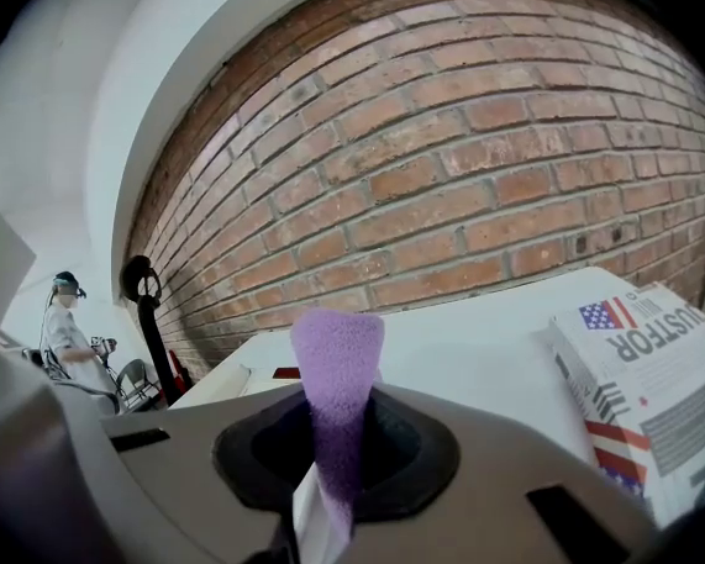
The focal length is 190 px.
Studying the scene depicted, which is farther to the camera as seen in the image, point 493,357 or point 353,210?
point 353,210

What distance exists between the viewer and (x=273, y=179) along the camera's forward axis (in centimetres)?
32.9

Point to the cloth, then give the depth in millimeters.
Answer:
[336,370], 72 millimeters

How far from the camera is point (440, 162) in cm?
24.5

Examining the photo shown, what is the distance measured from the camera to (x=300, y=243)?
0.361m

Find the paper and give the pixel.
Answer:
(661, 389)

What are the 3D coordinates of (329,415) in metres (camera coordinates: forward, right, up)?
(0.069, -0.009, -0.057)

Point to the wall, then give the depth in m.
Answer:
(463, 183), 0.245 m

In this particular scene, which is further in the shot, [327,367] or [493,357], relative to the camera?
[493,357]

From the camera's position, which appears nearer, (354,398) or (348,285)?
(354,398)

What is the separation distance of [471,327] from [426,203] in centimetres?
19.5

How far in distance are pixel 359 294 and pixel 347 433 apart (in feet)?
0.968

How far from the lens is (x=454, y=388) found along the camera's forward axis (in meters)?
0.156

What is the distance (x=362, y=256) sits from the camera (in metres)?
0.333

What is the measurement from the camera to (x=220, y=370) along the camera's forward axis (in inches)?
13.59

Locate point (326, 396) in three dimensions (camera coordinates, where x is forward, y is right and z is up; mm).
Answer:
(70, -10, -48)

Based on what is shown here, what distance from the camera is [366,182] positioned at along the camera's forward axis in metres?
0.287

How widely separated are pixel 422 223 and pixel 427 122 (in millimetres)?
161

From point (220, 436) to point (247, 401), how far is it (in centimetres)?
2.5

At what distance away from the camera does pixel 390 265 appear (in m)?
0.324

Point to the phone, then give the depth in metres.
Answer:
(226, 389), 0.138 metres
